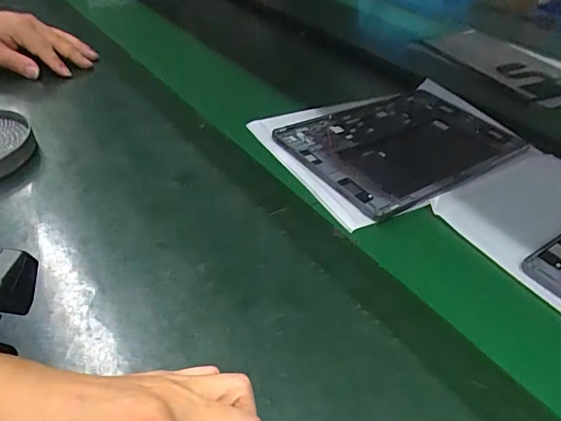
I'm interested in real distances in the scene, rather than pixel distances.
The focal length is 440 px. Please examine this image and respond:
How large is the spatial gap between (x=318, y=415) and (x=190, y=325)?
0.329ft

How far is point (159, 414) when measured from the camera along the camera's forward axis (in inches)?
7.56

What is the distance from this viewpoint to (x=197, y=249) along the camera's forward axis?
34.9 cm

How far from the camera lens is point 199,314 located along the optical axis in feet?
0.992

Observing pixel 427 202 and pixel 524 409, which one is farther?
pixel 427 202

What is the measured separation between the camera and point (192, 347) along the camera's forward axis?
0.284 meters

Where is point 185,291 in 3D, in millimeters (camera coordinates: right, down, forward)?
(-68, 57, 315)

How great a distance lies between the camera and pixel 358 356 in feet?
0.930

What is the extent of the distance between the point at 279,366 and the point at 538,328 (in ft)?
0.628

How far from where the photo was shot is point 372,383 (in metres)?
0.269

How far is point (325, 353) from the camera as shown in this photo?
0.942 feet

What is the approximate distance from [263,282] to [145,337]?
8.9 centimetres

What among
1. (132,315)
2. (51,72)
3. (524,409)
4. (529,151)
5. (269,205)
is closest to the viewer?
(524,409)

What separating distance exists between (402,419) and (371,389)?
2.3 centimetres

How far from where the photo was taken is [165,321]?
29.5cm

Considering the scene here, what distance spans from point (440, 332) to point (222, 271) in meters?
0.159

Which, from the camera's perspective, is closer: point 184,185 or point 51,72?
point 184,185

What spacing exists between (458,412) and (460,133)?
1.165ft

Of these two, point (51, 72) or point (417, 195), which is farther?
point (51, 72)

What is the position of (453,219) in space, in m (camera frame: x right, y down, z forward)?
(0.156, 0.008, 0.398)

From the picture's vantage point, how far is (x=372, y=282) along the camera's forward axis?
330 millimetres

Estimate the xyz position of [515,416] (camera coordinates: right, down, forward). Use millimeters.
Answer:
(135, 118, 254)

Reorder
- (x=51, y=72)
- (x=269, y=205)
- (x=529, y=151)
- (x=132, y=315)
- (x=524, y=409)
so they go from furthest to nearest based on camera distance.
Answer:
1. (x=51, y=72)
2. (x=529, y=151)
3. (x=269, y=205)
4. (x=132, y=315)
5. (x=524, y=409)
